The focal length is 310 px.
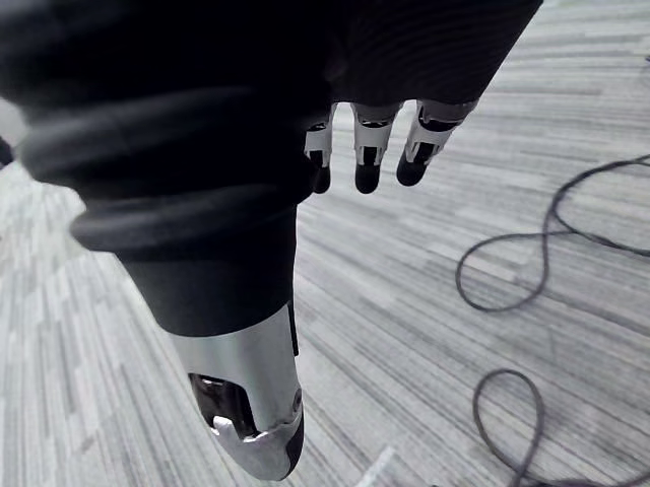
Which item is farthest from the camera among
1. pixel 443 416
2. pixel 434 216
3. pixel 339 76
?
pixel 434 216

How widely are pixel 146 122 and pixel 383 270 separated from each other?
0.58 metres

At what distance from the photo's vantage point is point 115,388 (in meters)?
0.73

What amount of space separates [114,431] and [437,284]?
2.349 ft

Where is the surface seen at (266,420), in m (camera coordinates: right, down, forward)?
(-0.012, 0.039, 0.072)

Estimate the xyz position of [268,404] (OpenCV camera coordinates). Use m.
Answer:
(-0.011, 0.035, 0.071)

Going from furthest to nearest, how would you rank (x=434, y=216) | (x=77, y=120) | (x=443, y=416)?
(x=434, y=216) → (x=443, y=416) → (x=77, y=120)

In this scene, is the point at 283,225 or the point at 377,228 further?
the point at 377,228

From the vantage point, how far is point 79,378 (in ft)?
2.69

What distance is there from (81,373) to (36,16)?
1060 millimetres

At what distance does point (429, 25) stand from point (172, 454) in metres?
0.68

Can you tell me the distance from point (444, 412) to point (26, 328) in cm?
147.5

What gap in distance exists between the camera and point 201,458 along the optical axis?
51.3cm

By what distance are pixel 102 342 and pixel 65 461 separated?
0.31m

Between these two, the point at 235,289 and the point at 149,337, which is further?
the point at 149,337

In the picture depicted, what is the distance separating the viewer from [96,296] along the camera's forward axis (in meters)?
1.07

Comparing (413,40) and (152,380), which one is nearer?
(413,40)

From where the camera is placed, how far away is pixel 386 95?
8.5 centimetres

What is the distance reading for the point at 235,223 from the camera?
5.2 centimetres

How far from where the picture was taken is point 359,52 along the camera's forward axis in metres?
0.07

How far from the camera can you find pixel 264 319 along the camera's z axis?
0.07m

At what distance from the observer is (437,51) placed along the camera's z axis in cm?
7.2

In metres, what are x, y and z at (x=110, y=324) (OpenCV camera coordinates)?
(-0.623, 0.209, 0.931)
